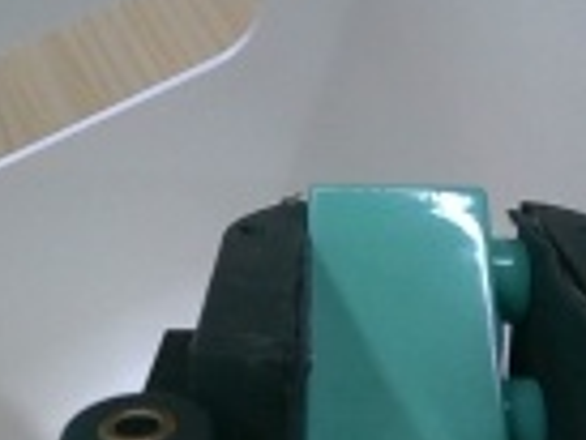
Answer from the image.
Comparing the point at (104, 151) with the teal block at (399, 348), the object at greater depth is the point at (104, 151).
Depth-wise, of the point at (305, 70) and the point at (549, 61), the nearer is the point at (549, 61).
The distance between the lens and the point at (160, 309) is 23.6 cm.
Looking at the point at (96, 232) and the point at (382, 215), what sits nearer the lens is the point at (382, 215).
Seen from the camera, the point at (14, 339) lies at a depth of 21.9 cm.
distance from the teal block at (399, 348) to the point at (96, 232) is roughly 12.4 cm
The 3D distance between the point at (160, 309) and the point at (104, 151) comes to 6.0 cm.
The Euclidean distance from the point at (305, 70) to the point at (14, 339) measures 9.2 cm.
